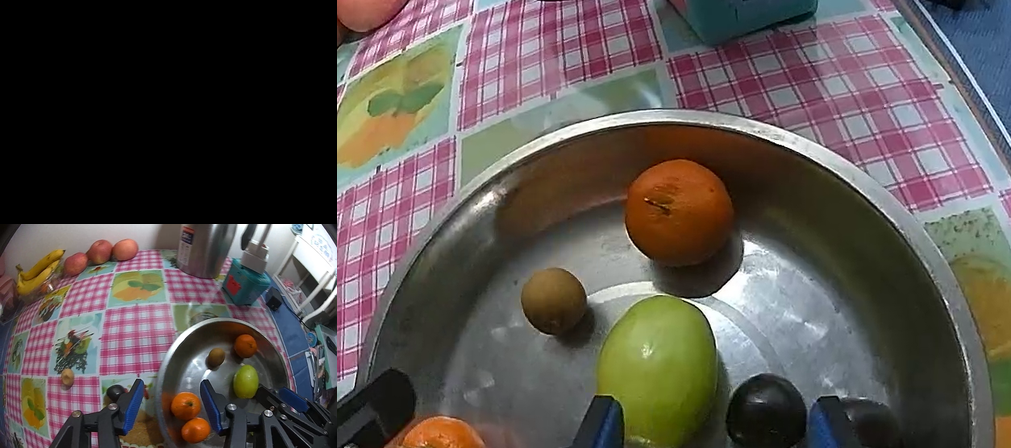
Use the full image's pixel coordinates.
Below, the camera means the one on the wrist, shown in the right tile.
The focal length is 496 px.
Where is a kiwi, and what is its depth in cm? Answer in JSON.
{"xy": [554, 299], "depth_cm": 17.7}
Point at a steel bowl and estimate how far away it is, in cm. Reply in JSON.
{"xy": [949, 293], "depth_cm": 14.4}
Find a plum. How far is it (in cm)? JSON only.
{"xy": [768, 410], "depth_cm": 15.1}
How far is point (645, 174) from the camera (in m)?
0.175
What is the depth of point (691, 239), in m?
0.170
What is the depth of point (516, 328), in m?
0.196
